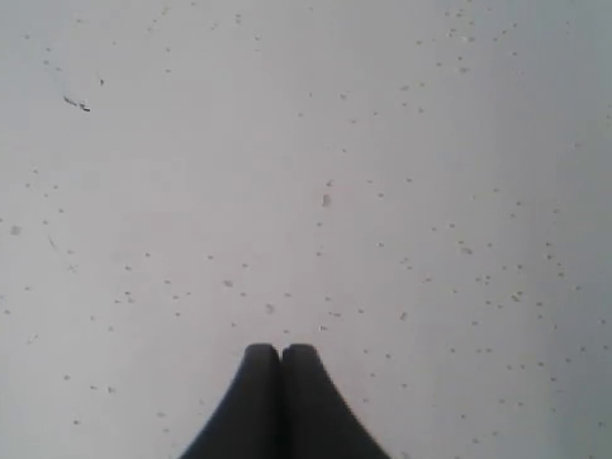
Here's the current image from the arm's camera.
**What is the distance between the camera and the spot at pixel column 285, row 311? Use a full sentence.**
The range from the camera to the spot at pixel column 285, row 311 is 30 centimetres.

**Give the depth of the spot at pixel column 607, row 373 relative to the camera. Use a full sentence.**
Along the camera's viewing axis, the spot at pixel column 607, row 373 is 30 centimetres out.

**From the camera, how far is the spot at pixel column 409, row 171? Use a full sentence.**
The spot at pixel column 409, row 171 sits 31 centimetres from the camera.

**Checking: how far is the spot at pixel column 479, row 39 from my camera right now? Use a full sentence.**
Looking through the camera, the spot at pixel column 479, row 39 is about 32 centimetres away.

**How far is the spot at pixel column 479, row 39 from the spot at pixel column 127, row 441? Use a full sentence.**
distance from the spot at pixel column 479, row 39 to the spot at pixel column 127, row 441 is roughly 26 centimetres

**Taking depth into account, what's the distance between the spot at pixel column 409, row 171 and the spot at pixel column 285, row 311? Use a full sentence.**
The spot at pixel column 409, row 171 and the spot at pixel column 285, row 311 sit about 9 centimetres from each other.

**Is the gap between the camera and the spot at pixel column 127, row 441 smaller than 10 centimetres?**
no

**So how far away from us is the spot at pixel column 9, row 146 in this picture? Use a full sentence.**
The camera depth at the spot at pixel column 9, row 146 is 30 centimetres.

